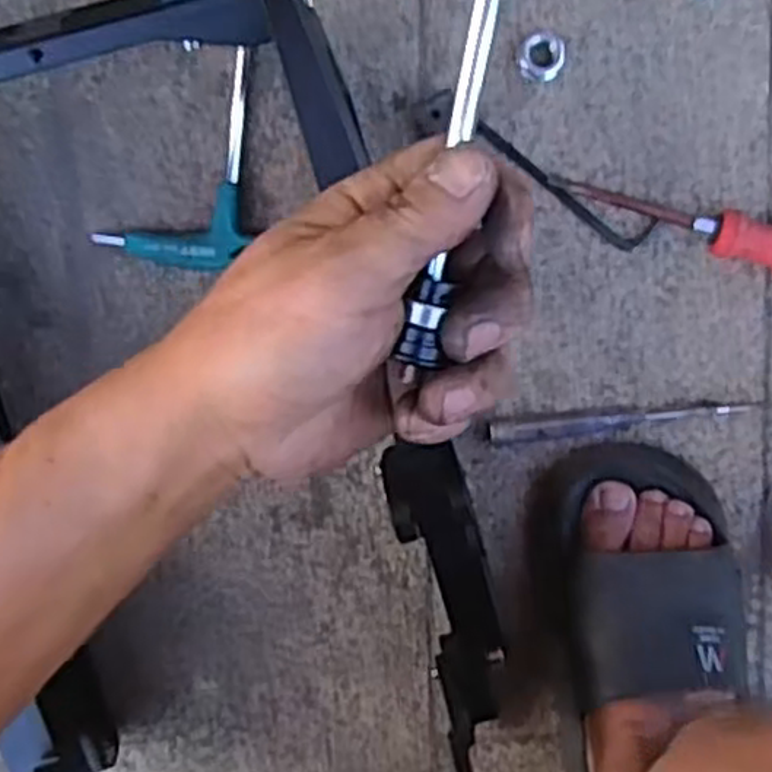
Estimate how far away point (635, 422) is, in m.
0.58
